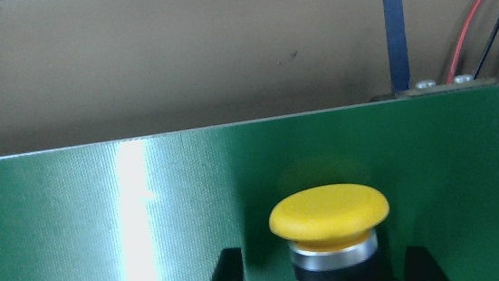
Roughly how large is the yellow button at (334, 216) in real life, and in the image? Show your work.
Actual size: about 4.2 cm
Opposite edges: (271, 229), (388, 206)
Apparent size = sqrt((388 - 271)^2 + (229 - 206)^2) = 119 px
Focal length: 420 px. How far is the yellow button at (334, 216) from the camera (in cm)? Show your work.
Distance from the camera = focal length * actual size / apparent size = 420 * 4.2 / 119 = 14.8 cm
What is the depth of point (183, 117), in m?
0.234
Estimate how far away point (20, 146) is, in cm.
23.8
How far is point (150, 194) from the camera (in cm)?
16.5
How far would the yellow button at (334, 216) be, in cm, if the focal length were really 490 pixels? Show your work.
Distance from the camera = focal length * actual size / apparent size = 490 * 4.2 / 119 = 17.3 cm
